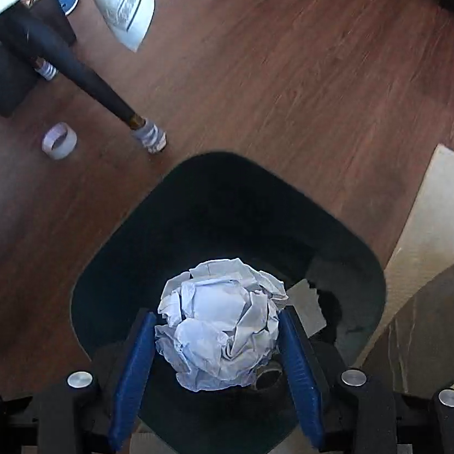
> If the crumpled white paper ball at [223, 332] slid into the tape roll at [58, 141], which way would the tape roll at [58, 141] get knocked from the camera's view, right or left?
Left
> To focus on the tape roll at [58, 141] instead of the crumpled white paper ball at [223, 332], should a photographer set the lens nearer or farther?
Farther
> Is it correct to say that the crumpled white paper ball at [223, 332] sits farther from the camera than the tape roll at [58, 141]?
No
> Exchanging the tape roll at [58, 141] with the crumpled white paper ball at [223, 332], does the tape roll at [58, 141] travel toward the image's right or left side?
Right
> Cropping away the upper part of the picture bit by bit, which of the tape roll at [58, 141] or the crumpled white paper ball at [223, 332] is the last to remain?
The crumpled white paper ball
> If the robot collected items in top-down order as shown in the photo, which of the crumpled white paper ball at [223, 332] or the tape roll at [58, 141] would be collected later?
The crumpled white paper ball
